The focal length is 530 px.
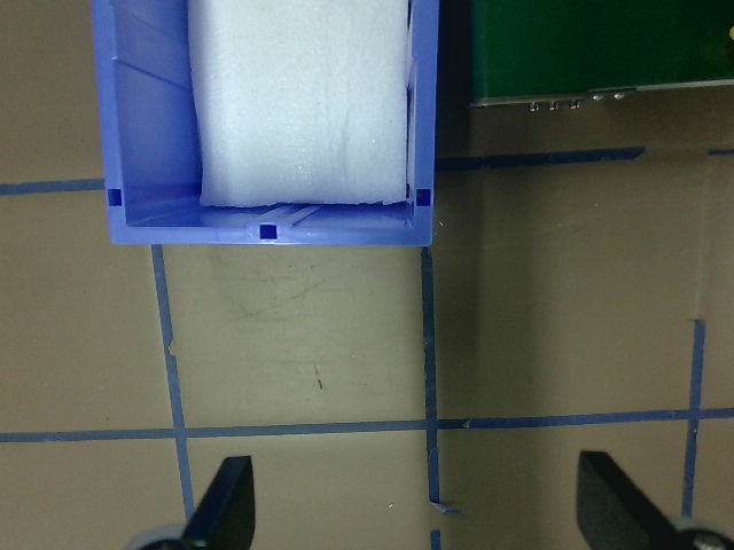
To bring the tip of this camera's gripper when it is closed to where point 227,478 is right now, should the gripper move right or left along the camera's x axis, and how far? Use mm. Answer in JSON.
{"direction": "left", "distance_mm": 47}

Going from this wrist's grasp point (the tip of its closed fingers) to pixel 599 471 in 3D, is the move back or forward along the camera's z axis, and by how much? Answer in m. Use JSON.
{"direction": "back", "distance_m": 0.028}

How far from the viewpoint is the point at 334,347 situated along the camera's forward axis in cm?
48.7

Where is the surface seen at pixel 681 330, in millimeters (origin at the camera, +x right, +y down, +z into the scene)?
(277, 48, 472)

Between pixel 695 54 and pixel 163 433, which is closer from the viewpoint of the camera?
pixel 695 54

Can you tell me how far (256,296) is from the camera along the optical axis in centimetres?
48.0

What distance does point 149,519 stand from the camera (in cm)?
53.1

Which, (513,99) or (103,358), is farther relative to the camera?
(103,358)

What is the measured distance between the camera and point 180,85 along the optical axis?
39.9cm

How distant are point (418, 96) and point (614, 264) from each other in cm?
25.7

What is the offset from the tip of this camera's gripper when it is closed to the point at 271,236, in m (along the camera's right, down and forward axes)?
(-0.073, -0.082, 0.164)

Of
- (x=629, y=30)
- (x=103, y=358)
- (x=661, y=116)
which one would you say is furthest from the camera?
(x=103, y=358)

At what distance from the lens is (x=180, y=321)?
488 millimetres

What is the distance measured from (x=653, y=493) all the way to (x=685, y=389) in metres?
0.108

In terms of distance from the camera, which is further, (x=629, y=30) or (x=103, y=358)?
(x=103, y=358)

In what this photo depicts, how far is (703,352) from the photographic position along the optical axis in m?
0.476

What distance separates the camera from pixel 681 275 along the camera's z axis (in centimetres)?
46.3

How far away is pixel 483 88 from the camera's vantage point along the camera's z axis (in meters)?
0.369

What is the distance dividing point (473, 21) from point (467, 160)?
0.115 meters

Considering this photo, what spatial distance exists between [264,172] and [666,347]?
1.257 ft

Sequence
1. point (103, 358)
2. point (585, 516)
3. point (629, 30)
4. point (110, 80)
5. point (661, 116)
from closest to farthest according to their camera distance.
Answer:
point (585, 516) → point (110, 80) → point (629, 30) → point (661, 116) → point (103, 358)

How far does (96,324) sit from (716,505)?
609 mm

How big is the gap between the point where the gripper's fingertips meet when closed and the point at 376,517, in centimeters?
40.2

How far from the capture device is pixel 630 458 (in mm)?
499

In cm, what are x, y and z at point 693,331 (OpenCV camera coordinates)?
(28.7, 4.9, 47.2)

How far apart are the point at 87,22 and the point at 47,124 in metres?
0.092

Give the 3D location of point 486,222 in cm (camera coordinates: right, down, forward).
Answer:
(10.1, -4.7, 45.9)
